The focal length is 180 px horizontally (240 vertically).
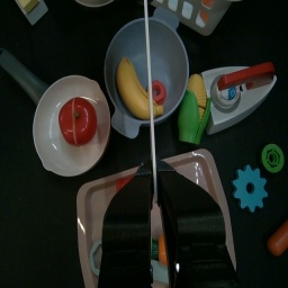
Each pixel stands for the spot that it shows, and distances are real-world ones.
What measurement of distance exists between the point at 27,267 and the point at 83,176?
0.13m

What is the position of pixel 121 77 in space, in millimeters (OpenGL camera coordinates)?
(-37, 76, -272)

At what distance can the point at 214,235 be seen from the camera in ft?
0.23

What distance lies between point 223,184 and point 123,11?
0.29 meters

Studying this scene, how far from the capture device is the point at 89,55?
31.6 cm

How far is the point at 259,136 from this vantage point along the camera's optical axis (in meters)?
0.30

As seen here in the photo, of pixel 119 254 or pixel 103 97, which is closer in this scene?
pixel 119 254

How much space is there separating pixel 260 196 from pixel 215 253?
0.26 meters

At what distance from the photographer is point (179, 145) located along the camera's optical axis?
0.29m

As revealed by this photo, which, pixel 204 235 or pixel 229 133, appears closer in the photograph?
pixel 204 235

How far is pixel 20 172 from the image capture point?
28.7cm

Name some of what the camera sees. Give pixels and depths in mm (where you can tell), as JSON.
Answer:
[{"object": "banana", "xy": [135, 89], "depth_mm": 266}, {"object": "toy iron", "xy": [241, 91], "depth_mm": 275}, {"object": "grey bowl", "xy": [122, 51], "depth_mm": 278}, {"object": "blade", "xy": [149, 91]}, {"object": "pink tray", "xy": [102, 204], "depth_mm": 278}, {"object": "corn cob", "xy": [193, 107], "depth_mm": 251}]

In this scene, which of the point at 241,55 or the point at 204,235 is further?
the point at 241,55

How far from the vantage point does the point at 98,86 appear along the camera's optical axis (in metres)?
0.27

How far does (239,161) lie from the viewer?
0.29 meters

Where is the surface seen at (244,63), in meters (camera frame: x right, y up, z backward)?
(0.178, 0.106, -0.312)

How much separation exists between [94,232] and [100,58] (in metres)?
0.22

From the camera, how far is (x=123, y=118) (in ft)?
0.80
